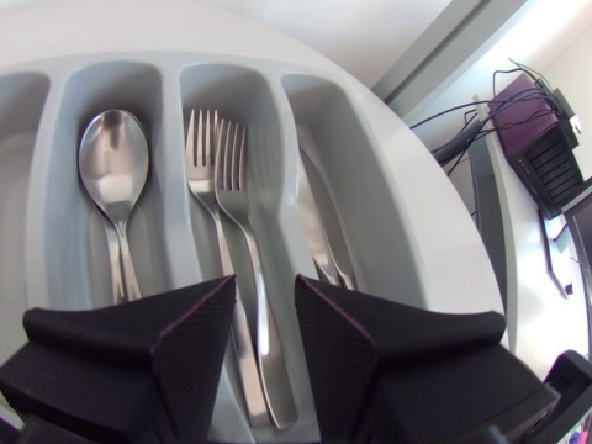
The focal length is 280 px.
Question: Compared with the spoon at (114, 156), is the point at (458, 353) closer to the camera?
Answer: Yes.

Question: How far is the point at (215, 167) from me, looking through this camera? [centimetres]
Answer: 17.6 cm.

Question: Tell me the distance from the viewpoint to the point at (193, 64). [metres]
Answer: 0.135 m.

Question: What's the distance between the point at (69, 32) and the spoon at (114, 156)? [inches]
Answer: 7.8 in.

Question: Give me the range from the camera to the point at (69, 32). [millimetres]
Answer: 160 mm.

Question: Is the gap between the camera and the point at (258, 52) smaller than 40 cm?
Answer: Yes.

